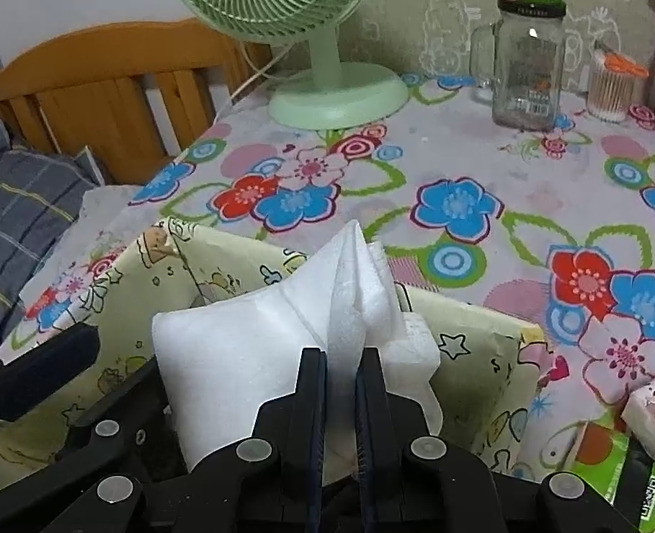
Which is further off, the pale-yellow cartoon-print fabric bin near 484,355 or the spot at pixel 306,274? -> The farther one is the pale-yellow cartoon-print fabric bin near 484,355.
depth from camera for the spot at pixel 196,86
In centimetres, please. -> I'd estimate 69.7 centimetres.
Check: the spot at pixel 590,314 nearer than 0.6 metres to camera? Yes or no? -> Yes
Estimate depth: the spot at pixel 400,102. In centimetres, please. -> Its depth is about 49.3 centimetres.
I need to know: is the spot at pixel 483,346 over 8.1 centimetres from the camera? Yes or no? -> Yes
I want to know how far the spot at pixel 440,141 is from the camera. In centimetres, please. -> I'd estimate 43.2 centimetres.
